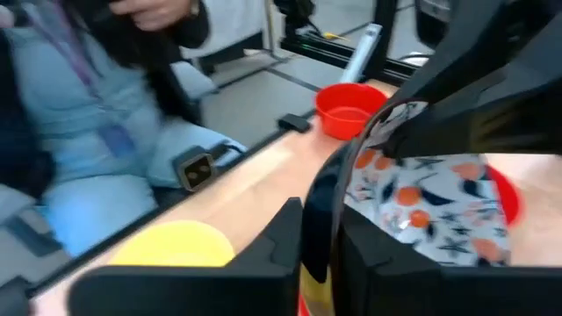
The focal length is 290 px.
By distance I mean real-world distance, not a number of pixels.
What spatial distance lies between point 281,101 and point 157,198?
52.34 inches

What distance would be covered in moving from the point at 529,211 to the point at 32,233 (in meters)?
0.98

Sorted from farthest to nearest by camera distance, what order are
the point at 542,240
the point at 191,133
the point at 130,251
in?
the point at 191,133 → the point at 542,240 → the point at 130,251

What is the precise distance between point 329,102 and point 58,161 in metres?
0.63

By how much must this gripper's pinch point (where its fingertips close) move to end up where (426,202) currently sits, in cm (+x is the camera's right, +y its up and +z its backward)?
(7.2, -0.6, -5.4)

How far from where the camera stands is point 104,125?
0.68 m

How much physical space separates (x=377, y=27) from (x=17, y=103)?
711 mm

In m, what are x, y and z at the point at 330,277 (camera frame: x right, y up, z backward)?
(0.013, -0.033, -0.079)

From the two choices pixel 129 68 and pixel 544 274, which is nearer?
pixel 544 274

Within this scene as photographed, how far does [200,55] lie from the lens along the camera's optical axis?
2083mm

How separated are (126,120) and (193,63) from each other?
151.6 cm

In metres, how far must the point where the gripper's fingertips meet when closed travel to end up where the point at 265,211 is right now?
0.25

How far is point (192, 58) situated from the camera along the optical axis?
2.05 m

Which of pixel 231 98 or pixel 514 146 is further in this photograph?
pixel 231 98

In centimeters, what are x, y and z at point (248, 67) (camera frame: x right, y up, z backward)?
(-28.6, 76.6, -235.4)

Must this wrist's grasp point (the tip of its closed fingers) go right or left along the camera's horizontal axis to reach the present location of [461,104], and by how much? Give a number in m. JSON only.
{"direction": "right", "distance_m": 0.061}

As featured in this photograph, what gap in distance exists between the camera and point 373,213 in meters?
0.15

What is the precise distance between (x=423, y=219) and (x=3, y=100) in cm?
74.0

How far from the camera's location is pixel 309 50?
69.4 cm

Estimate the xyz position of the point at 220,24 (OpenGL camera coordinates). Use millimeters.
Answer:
(-455, 998, -2084)

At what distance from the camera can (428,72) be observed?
12.8 cm

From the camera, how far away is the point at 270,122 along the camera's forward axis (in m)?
1.76

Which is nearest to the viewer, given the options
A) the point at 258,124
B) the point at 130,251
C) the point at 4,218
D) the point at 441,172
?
the point at 441,172

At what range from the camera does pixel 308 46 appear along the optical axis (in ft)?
2.31

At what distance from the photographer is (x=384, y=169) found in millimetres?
148

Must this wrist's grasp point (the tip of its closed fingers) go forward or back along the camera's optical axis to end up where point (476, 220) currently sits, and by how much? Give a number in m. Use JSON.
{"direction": "forward", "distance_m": 0.050}

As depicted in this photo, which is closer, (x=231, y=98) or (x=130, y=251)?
(x=130, y=251)
